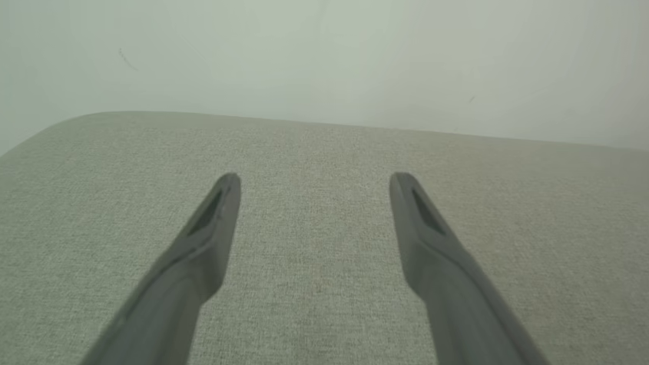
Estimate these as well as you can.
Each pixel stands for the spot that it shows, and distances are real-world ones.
What's the length of the vector from the spot at (208, 289) to the spot at (91, 233)?
=> About 9.2in.
What's the length of the vector from the spot at (249, 176) to the spot at (544, 108)?
=> About 21.7in.
What's the length of the vector from the spot at (346, 79) to the spot at (157, 4)?
=> About 12.4in.
Tell me if the spot at (91, 233) is beyond 5in from the camera.
=> yep
Quick one: depth of the spot at (332, 180)?
=> Estimated at 13.5in.
How far is the spot at (544, 108) from where the picture was taken?
=> Its depth is about 25.3in.
Need to know if the spot at (346, 79) is further from the camera than the spot at (208, 289).
=> yep
